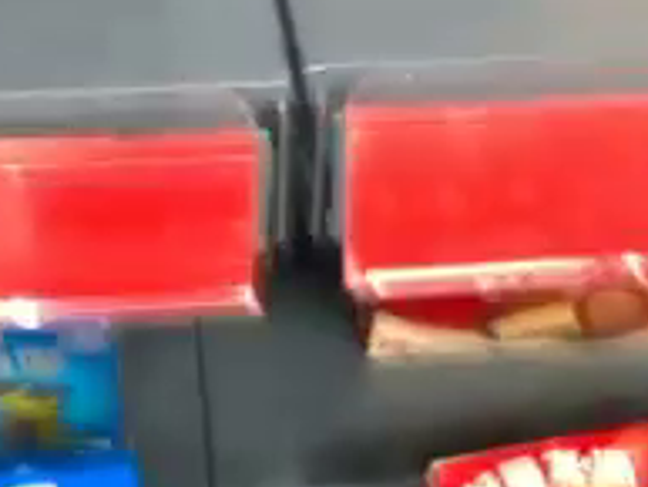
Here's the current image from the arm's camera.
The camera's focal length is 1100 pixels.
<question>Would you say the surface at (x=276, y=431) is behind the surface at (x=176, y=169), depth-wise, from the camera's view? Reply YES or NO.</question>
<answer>YES</answer>
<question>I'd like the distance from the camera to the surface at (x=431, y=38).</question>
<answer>Maybe 238 mm.</answer>
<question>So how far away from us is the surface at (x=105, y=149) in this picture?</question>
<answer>It's roughly 219 mm from the lens.</answer>
